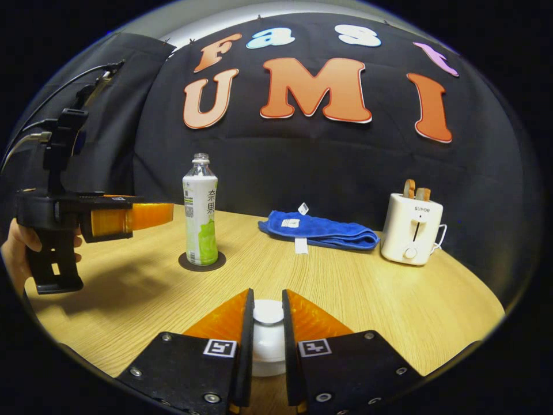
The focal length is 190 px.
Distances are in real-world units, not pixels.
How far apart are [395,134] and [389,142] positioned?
0.137ft

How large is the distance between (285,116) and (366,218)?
475mm

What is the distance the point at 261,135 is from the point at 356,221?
1.547ft

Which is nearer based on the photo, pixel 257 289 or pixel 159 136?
pixel 257 289

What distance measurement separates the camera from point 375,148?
0.490 meters

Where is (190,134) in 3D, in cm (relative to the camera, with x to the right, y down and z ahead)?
(-37.0, -36.9, 68.1)

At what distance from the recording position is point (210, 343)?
0.205 ft

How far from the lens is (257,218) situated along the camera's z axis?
2.234ft

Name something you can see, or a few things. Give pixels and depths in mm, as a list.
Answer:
- white teacup lid (268,334): 91 mm
- bench (356,288): 264 mm

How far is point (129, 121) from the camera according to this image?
25.45 inches

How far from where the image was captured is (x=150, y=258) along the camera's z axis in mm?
302

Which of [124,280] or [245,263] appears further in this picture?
[245,263]

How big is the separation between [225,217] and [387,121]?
696mm

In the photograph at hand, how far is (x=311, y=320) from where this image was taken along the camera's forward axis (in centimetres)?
9.7

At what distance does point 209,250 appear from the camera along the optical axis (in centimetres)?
31.7

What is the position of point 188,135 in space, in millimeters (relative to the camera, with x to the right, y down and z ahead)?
(-384, -367, 686)

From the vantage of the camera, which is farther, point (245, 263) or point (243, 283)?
point (245, 263)

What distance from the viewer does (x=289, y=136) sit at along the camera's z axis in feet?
1.888
